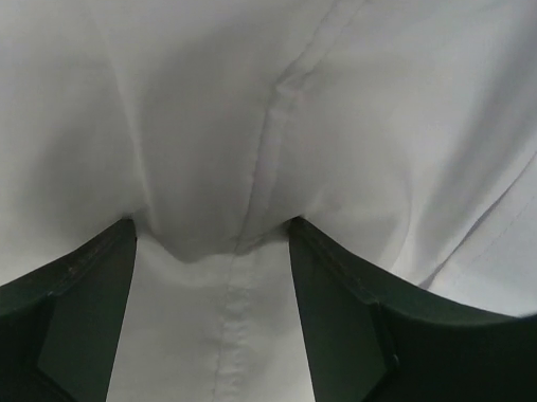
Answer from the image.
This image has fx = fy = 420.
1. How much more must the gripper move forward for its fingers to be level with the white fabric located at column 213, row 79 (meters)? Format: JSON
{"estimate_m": 0.019}
